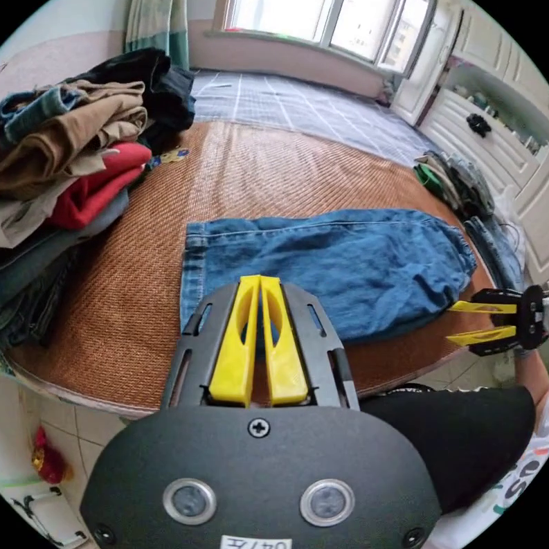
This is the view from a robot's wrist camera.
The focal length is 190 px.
Euclidean the surface at column 373, row 152–the surface at column 142, row 365 (meters) = 1.930
the surface at column 155, row 232 range from camera (meters) = 0.511
the surface at column 131, row 326 ↔ the surface at column 302, row 182 distance (meters) = 0.834
